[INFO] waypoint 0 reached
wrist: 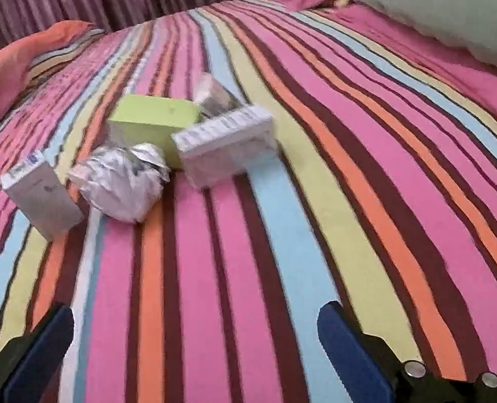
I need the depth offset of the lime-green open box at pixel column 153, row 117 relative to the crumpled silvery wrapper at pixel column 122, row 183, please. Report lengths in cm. Measured from the camera, the lime-green open box at pixel column 153, row 117 sits behind the crumpled silvery wrapper at pixel column 122, row 183 by 4.2 centimeters.
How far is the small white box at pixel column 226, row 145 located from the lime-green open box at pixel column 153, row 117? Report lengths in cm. The straight-line distance between the small white box at pixel column 226, row 145 and the lime-green open box at pixel column 153, row 117 is 7.5 centimeters.
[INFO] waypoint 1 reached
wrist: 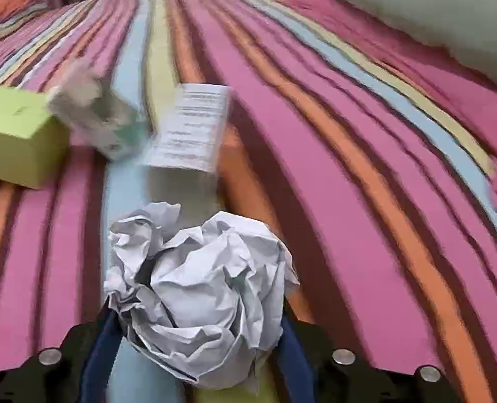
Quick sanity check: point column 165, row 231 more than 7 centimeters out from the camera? Yes
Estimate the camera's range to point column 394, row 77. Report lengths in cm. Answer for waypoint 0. The camera is separated from point column 394, row 77 by 39.5 centimeters.
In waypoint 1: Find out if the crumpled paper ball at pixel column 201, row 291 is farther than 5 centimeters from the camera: Yes
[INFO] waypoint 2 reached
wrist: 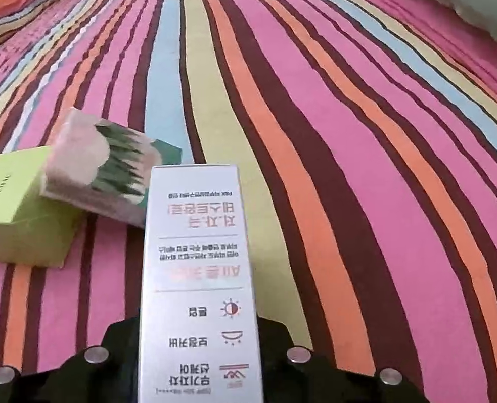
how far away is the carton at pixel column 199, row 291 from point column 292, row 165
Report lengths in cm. Point column 292, row 165 and the carton at pixel column 199, row 291 are 12.2 centimeters apart.
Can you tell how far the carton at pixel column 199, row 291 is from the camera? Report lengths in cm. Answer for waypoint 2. The depth at the carton at pixel column 199, row 291 is 8.0 centimeters.
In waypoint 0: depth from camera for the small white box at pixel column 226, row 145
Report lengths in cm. The camera is separated from the small white box at pixel column 226, row 145 by 25.1 centimeters.
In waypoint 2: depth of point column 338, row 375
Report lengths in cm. As far as I can tell, point column 338, row 375 is 7.0 centimeters from the camera.
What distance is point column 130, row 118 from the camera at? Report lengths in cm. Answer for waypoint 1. The distance from the camera to point column 130, row 118 comes out to 21.0 centimeters.
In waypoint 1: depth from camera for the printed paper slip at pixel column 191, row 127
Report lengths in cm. Measured from the camera, the printed paper slip at pixel column 191, row 127 is 15.0 centimeters away.
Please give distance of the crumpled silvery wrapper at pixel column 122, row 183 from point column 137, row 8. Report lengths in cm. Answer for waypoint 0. Measured in 3D, the distance from the crumpled silvery wrapper at pixel column 122, row 183 to point column 137, row 8 is 261.2 centimeters.
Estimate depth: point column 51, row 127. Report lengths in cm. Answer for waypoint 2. Along the camera's viewing axis, point column 51, row 127 is 24.3 centimeters out.
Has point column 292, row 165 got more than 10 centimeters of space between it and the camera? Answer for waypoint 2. Yes
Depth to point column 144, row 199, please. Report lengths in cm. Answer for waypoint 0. The depth of point column 144, row 199 is 23.8 centimeters.
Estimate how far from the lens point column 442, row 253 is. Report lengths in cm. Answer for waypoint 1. Seen from the camera, point column 442, row 253 lies at a depth of 15.9 centimeters.
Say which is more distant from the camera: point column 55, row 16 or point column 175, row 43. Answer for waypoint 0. Ranking point column 55, row 16 and point column 175, row 43 by depth, the farther comes out as point column 55, row 16.
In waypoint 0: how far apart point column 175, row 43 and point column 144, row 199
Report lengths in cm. Going straight from point column 175, row 43 to point column 144, row 199 covers 61.8 centimeters.
